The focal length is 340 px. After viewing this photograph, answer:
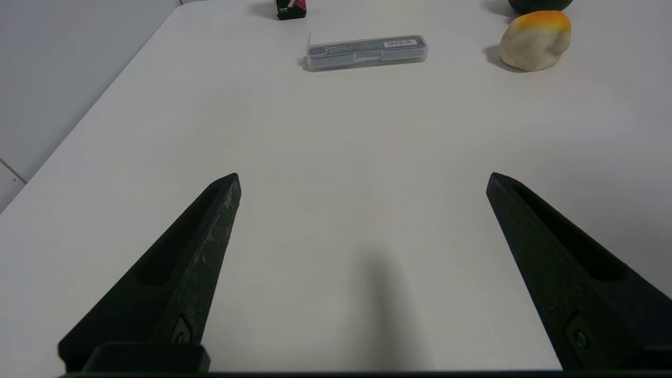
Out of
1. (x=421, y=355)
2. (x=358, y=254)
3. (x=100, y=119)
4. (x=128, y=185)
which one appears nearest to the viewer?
(x=421, y=355)

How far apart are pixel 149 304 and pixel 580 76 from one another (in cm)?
45.7

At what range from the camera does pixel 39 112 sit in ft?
1.156

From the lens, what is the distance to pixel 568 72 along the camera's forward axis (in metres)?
0.378

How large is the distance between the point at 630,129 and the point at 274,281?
0.341 metres

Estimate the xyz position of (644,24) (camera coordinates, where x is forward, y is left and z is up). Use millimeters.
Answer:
(442, -410, 213)

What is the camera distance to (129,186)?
311 millimetres

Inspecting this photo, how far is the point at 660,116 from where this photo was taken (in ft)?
1.032

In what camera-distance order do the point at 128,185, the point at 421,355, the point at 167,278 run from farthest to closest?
the point at 128,185 > the point at 421,355 > the point at 167,278

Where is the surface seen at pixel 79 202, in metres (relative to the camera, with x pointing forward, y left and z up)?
(0.302, 0.228, -0.015)

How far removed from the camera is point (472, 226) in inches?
9.88

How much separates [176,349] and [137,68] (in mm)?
511

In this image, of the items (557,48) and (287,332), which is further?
(557,48)

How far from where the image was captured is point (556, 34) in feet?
1.165

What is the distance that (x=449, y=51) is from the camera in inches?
17.11

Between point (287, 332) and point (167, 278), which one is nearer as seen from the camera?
point (167, 278)

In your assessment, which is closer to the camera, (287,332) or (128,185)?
(287,332)

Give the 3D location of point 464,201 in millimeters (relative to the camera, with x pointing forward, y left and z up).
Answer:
(267, -104, -12)

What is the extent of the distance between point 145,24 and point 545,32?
56.1 cm

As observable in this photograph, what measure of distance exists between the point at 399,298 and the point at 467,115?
0.210 meters

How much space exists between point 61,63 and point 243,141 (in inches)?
9.34

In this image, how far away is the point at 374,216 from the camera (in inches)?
10.43

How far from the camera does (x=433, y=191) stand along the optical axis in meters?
0.276
